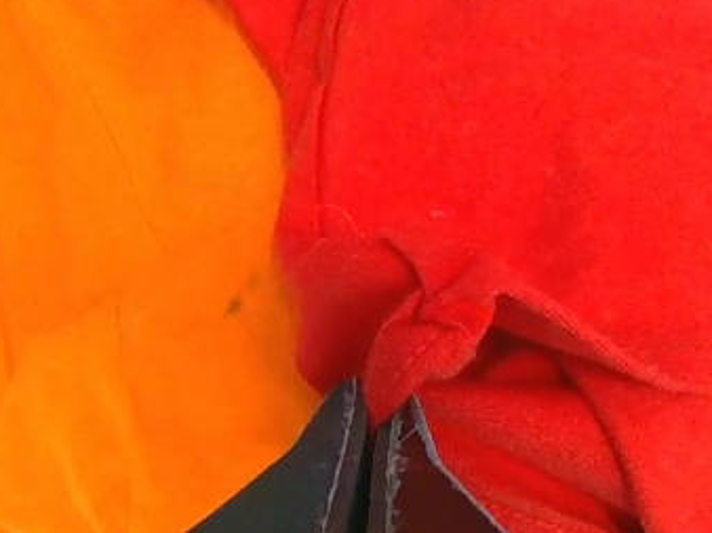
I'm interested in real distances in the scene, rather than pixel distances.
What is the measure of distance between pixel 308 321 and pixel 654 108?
0.086m

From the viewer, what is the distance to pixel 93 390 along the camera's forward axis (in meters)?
0.191

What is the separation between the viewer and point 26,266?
247 millimetres

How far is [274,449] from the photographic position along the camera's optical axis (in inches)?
6.93

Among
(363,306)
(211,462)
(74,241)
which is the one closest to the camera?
(363,306)

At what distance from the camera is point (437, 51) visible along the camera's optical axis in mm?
180

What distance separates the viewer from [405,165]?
17.5 centimetres

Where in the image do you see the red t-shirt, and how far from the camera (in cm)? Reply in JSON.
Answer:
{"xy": [578, 116], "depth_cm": 17.3}

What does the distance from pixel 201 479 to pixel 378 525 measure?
0.101m

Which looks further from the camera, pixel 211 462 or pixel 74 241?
pixel 74 241

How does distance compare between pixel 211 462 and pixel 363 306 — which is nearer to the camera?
pixel 363 306

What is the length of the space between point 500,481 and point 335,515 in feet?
0.286

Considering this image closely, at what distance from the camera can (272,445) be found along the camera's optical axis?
0.176 meters

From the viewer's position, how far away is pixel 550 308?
16.0 cm

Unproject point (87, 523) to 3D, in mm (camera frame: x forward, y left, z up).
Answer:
(189, 61, -59)

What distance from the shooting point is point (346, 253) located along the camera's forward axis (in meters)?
0.162

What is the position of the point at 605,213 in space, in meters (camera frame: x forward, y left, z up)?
(0.170, -0.052, 0.011)

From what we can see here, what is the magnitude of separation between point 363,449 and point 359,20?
10.6 cm

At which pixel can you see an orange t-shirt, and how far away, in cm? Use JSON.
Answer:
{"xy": [74, 220], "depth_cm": 21.8}
